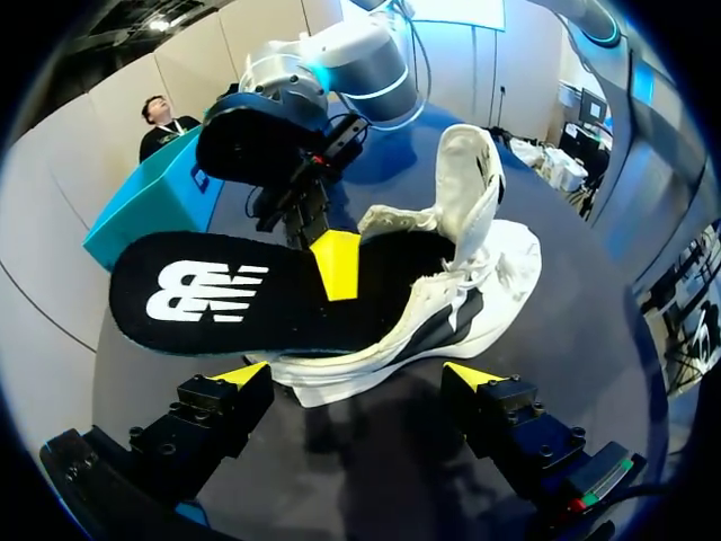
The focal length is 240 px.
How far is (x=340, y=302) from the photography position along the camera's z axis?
136mm

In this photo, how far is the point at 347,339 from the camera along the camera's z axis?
0.131 m

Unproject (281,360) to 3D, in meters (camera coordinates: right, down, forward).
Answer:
(-0.048, 0.052, 0.135)

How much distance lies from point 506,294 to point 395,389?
124 mm

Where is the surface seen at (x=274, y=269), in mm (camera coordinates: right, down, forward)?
(-43, -3, 117)

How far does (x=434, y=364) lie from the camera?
19.6 centimetres

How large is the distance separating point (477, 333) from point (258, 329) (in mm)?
159

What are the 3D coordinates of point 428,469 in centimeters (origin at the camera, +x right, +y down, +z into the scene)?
(5.8, 16.0, 14.2)

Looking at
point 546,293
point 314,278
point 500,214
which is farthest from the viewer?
point 500,214

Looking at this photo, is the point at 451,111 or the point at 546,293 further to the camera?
the point at 451,111

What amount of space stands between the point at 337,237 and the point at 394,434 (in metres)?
0.163

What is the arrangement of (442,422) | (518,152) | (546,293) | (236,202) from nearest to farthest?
(442,422) < (546,293) < (236,202) < (518,152)

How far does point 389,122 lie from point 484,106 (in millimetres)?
2016

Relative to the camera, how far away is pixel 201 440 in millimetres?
44

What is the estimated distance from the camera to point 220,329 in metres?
0.089

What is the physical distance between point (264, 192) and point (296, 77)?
12.2 cm

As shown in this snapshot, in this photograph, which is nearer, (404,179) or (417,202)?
(417,202)

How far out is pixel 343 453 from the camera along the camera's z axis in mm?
160

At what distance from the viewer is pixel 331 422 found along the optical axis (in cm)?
17.8

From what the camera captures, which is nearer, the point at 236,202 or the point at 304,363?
the point at 304,363

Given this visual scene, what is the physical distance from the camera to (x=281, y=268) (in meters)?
0.120

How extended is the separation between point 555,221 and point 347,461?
16.47 inches

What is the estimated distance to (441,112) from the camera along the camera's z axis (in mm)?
565
